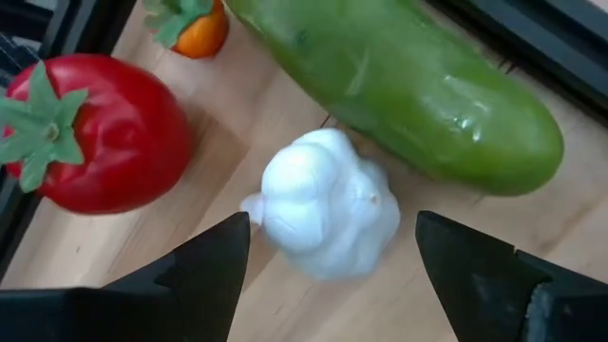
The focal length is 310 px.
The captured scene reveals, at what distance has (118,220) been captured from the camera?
19.3 centimetres

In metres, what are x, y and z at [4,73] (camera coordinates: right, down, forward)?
(-0.153, -0.050, 0.154)

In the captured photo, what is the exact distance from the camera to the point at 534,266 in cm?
6.6

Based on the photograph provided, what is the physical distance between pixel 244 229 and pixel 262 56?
96 mm

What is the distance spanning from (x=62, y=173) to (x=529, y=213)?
19.0 cm

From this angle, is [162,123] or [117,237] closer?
[162,123]

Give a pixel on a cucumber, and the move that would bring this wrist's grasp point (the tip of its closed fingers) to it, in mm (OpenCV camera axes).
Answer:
(418, 86), offset (28, -49, -2)

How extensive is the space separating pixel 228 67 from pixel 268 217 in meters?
0.087

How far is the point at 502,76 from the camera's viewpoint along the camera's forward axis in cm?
10.7

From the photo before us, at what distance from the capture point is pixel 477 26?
0.124m

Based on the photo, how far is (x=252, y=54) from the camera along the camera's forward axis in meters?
0.155

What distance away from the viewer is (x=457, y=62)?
4.20 inches

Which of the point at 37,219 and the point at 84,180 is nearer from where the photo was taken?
the point at 84,180

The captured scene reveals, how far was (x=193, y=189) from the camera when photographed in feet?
0.577

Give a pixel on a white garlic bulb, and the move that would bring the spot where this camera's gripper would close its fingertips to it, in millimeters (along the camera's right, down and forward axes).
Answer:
[328,206], offset (-3, -6, 9)

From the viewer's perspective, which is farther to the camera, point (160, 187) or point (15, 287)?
point (15, 287)

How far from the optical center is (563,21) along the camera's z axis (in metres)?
0.110

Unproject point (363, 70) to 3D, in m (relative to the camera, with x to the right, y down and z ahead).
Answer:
(0.020, -0.037, 0.113)

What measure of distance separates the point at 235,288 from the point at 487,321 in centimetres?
6.6
